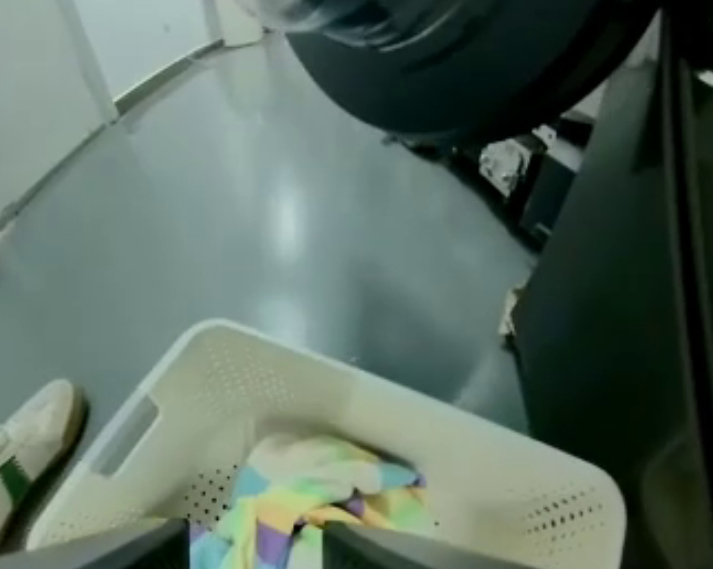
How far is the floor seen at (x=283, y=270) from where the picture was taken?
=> 0.53 meters
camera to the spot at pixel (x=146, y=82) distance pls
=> 1.67 meters
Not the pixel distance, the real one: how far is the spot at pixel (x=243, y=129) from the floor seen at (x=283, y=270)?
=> 0.75 meters
